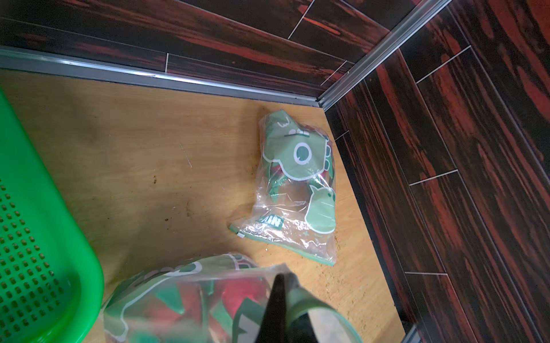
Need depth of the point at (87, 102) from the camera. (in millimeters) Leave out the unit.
318

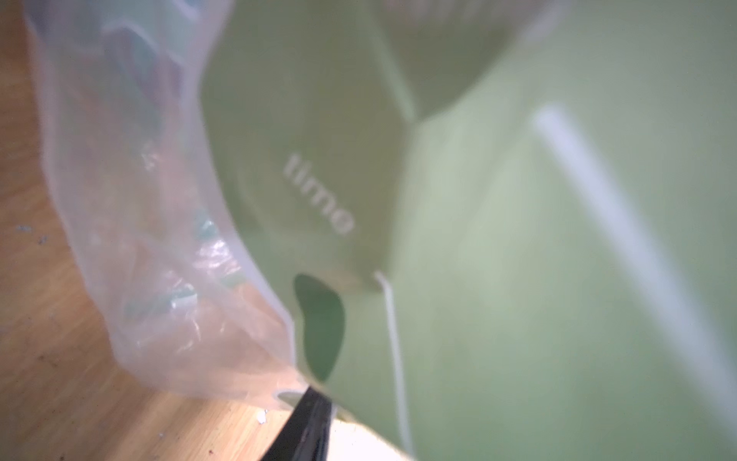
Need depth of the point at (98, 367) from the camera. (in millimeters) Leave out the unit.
137

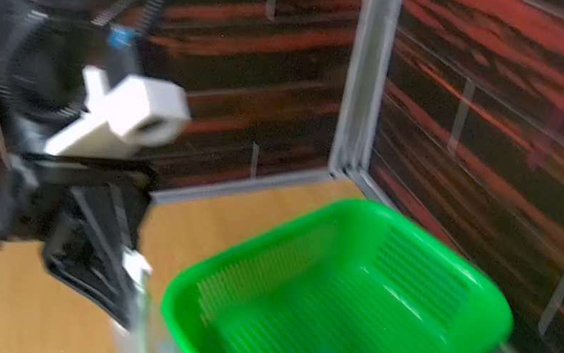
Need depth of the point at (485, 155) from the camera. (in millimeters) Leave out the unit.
706

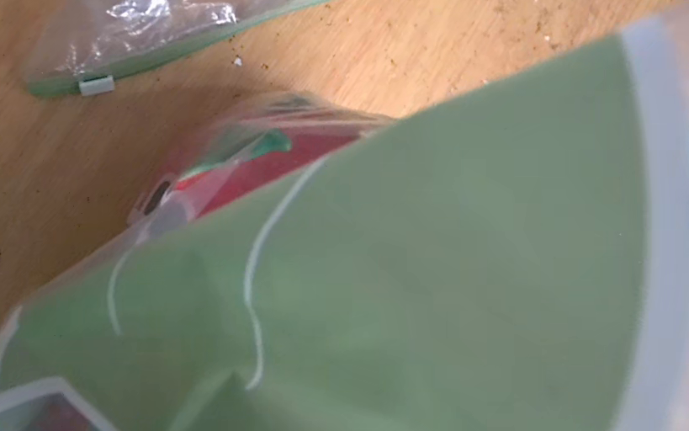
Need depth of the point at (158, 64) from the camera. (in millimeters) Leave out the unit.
229

